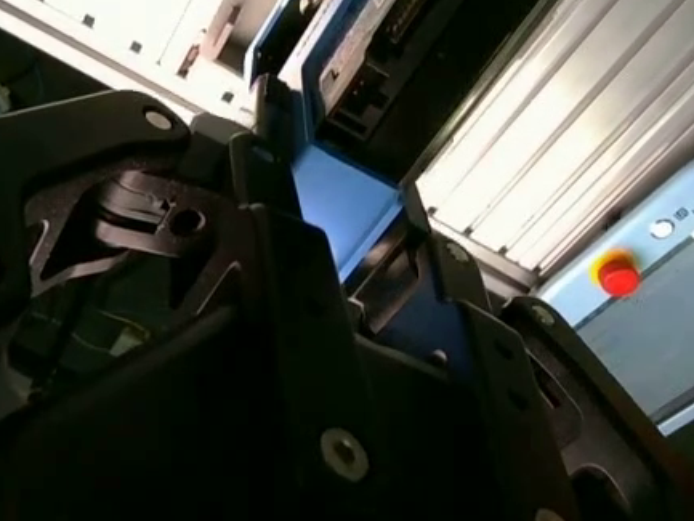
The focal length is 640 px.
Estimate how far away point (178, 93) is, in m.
0.51
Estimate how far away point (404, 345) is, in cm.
11.4
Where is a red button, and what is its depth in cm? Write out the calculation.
Location: (617, 274)
Endpoints: (607, 260), (629, 294)
Span in the image = √((629 - 607)² + (294 - 260)²) = 40 px
Actual span ≈ 3.2 cm
Distance from the camera = focal length · actual span / span in the image = 640 · 3.2 / 40 = 51.2 cm
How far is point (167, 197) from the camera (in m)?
0.11
